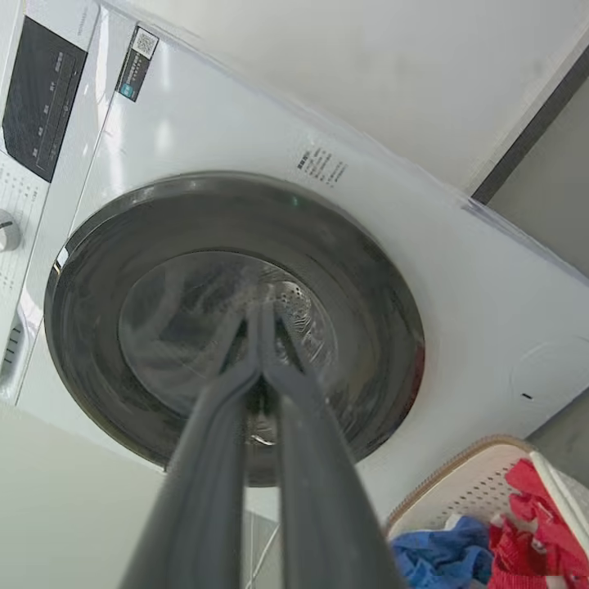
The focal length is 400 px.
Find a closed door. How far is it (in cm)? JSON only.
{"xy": [380, 327], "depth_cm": 46.7}
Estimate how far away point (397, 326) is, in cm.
45.9
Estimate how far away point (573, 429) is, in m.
0.552
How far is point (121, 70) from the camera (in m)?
0.400
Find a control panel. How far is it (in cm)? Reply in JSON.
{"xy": [42, 98], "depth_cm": 43.0}
